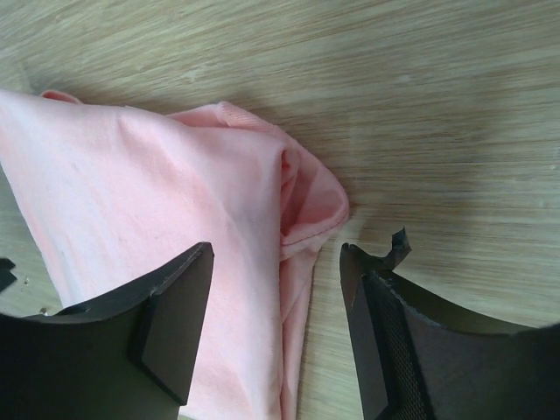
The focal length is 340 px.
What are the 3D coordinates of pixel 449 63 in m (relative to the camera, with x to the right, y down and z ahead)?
(0.056, -0.049, 0.113)

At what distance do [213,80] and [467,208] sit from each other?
0.125 m

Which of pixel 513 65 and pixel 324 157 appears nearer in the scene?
pixel 513 65

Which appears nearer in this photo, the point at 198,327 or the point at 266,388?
the point at 198,327

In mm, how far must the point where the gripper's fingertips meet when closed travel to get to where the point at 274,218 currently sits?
14

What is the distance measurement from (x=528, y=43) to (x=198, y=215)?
0.470ft

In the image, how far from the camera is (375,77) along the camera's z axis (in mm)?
126

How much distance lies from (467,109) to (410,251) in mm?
59

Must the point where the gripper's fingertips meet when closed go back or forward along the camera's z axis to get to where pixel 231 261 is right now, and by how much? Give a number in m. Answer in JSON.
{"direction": "forward", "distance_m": 0.019}

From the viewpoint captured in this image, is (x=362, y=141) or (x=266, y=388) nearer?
(x=362, y=141)

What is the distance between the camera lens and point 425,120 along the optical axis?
123 millimetres

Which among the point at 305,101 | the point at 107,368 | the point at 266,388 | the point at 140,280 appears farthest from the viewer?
the point at 266,388

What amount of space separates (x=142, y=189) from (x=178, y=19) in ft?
0.283

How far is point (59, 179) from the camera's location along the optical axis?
0.220m

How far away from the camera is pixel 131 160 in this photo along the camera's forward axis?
0.178m

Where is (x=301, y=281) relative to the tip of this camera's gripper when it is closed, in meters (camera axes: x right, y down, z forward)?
(0.013, 0.017, 0.020)

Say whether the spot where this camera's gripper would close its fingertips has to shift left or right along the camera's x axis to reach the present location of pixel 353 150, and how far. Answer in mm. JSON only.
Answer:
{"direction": "right", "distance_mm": 32}

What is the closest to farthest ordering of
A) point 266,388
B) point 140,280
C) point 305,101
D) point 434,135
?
point 140,280
point 434,135
point 305,101
point 266,388

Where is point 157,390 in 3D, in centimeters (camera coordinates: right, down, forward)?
(-3.2, 4.6, 8.7)

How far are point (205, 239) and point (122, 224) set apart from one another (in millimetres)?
64

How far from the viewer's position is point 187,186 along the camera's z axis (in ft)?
0.545

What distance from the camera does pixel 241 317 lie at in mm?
178

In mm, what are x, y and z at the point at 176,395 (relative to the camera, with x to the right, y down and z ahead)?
(-32, 56, 102)

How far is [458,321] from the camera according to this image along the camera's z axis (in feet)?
0.223

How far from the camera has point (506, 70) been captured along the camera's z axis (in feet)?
0.348

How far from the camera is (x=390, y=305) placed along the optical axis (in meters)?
0.085

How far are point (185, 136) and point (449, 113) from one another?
4.34 inches
